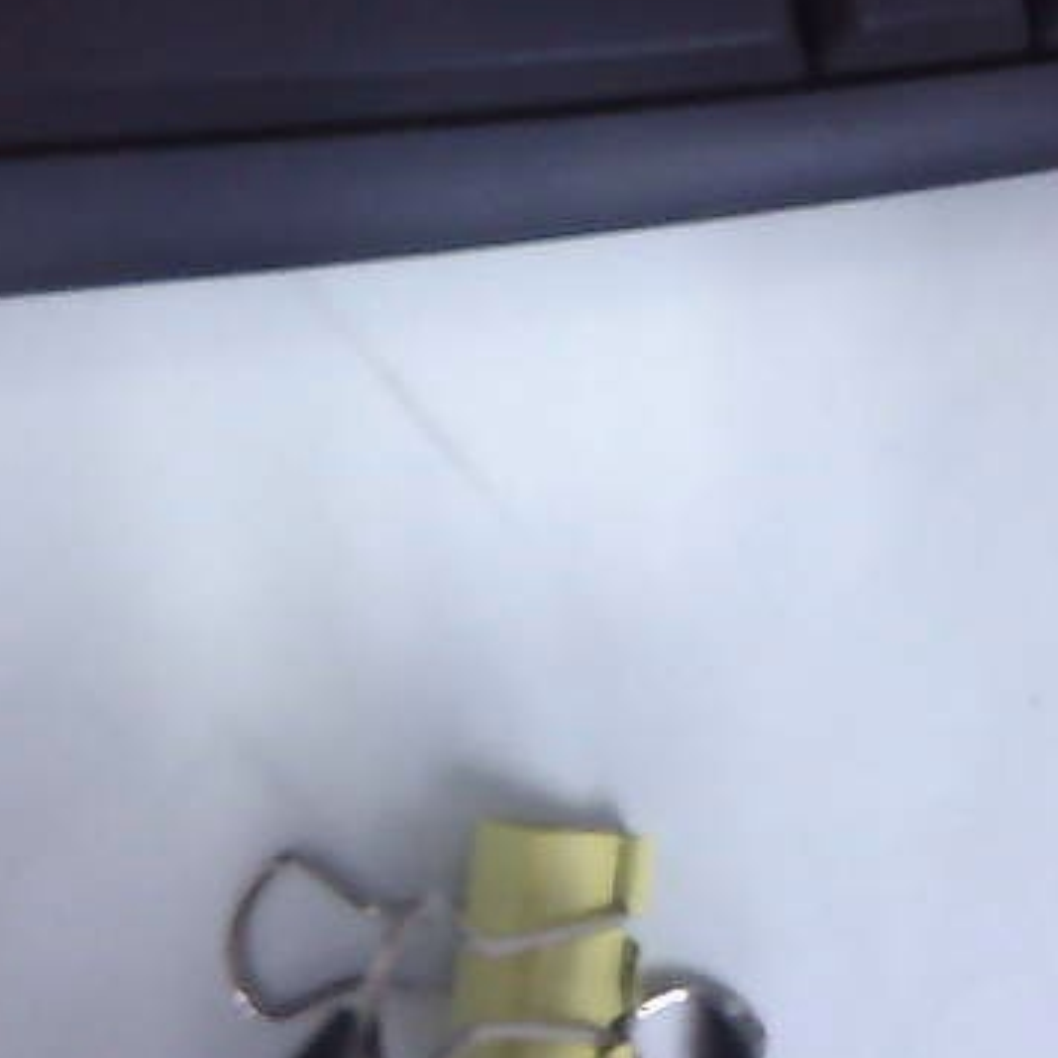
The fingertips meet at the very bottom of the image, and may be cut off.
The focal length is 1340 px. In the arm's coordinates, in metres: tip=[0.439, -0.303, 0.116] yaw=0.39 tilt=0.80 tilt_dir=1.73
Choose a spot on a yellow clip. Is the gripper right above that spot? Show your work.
Yellow clip: at (545, 982)
Going straight down, the gripper lands at: (495, 1009)
Offset right in the image ≈ 0.004 m
Offset up in the image ≈ 0.003 m
Image right, in the arm's axes = (cos(yaw), sin(yaw)) = (cos(0.39), sin(0.39)) = (0.925, 0.380)
Image up, in the arm's axes = (-sin(yaw), cos(yaw)) = (-0.380, 0.925)
Move = offset right × image right + offset up × image up = 0.004 × (0.925, 0.380) + 0.003 × (-0.380, 0.925) = (0.003, 0.004) m
Goal = tip + move = (0.439, -0.303) + (0.003, 0.004) = (0.442, -0.299) m
Distance to move = √(0.003² + 0.004²) = 0.005 m
Lined up (within 0.02 m)? 0.005 < 0.02, so yes
